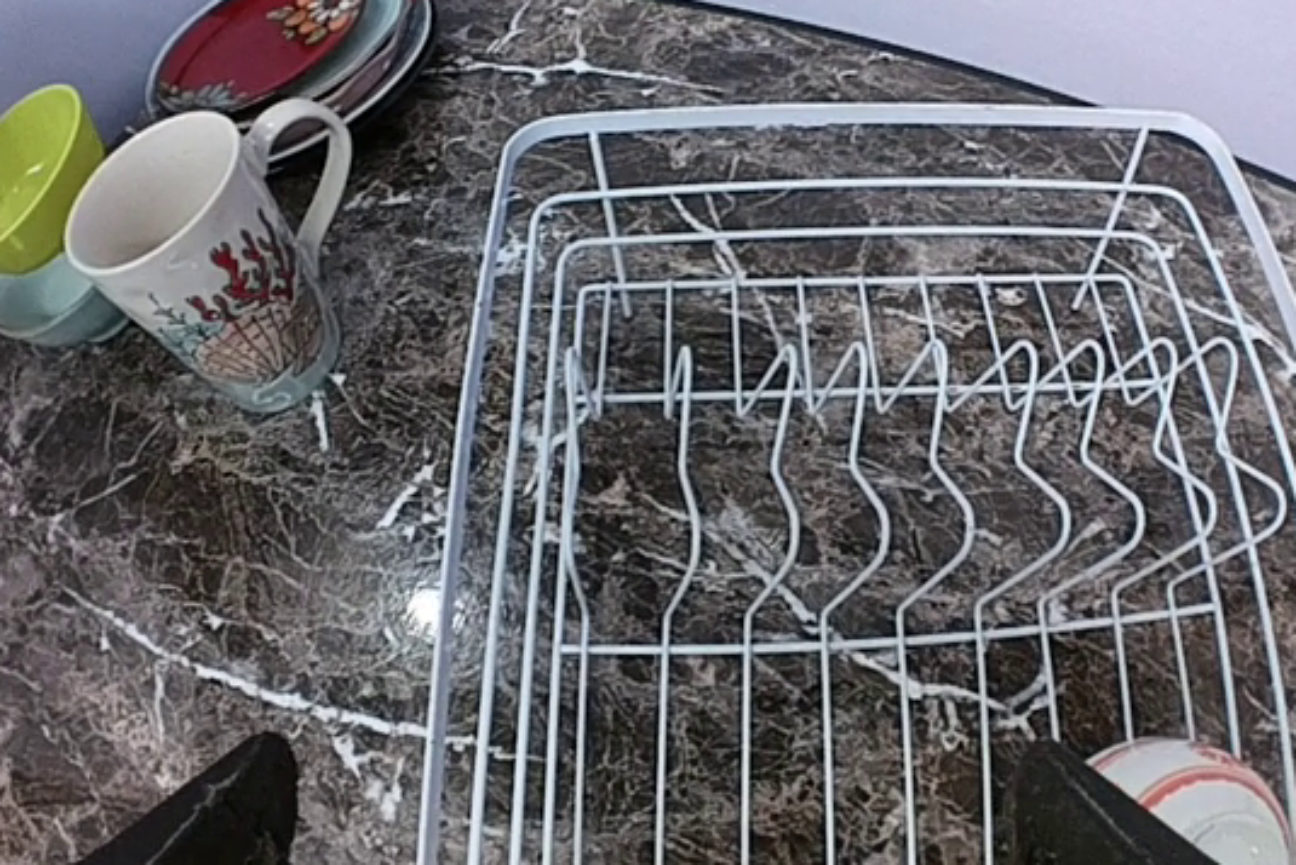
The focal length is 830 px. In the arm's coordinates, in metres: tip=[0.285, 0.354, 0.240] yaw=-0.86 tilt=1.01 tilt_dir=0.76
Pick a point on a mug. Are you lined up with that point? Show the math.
Mug: at (180, 236)
Spot straight below the gripper: (706, 829)
Offset right in the image ≈ -0.191 m
Offset up in the image ≈ 0.193 m
Image right, in the arm's axes = (cos(yaw), sin(yaw)) = (cos(-0.86), sin(-0.86)) = (0.652, -0.758)
Image up, in the arm's axes = (-sin(yaw), cos(yaw)) = (0.758, 0.652)
Move = offset right × image right + offset up × image up = -0.191 × (0.652, -0.758) + 0.193 × (0.758, 0.652) = (0.022, 0.271) m
Goal = tip + move = (0.285, 0.354) + (0.022, 0.271) = (0.307, 0.625) m
Distance to move = √(0.022² + 0.271²) = 0.272 m
Lined up (within 0.02 m)? 0.272 ≥ 0.02, so no
